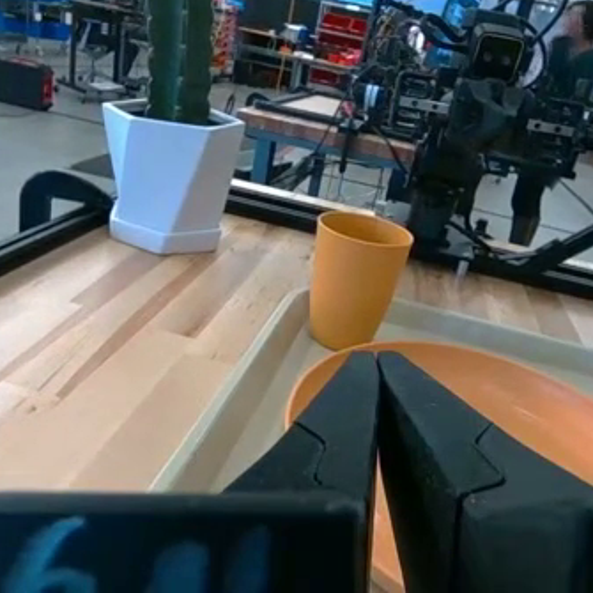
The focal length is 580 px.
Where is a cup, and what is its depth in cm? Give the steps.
Location: (356, 278)
Edge pixels: (313, 276), (395, 288)
Size in pixels = √((395 − 313)² + (288 − 276)²) = 83 px
Real size ≈ 6.5 cm
Distance = focal length × real size / size in pixels = 580 × 6.5 / 83 = 45.4 cm
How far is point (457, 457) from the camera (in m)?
0.066
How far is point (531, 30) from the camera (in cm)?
57.9
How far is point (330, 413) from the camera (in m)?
0.078
